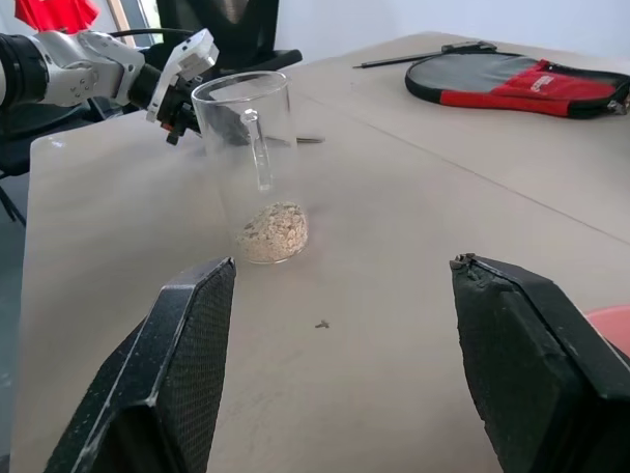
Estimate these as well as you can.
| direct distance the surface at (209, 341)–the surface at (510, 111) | 48 centimeters |
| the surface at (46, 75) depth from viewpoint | 35 centimeters |
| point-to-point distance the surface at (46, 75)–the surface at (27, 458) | 31 centimeters |
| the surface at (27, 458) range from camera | 18 centimeters |
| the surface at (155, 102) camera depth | 38 centimeters |
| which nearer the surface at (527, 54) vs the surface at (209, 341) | the surface at (209, 341) |
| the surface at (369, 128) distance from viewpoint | 47 centimeters |
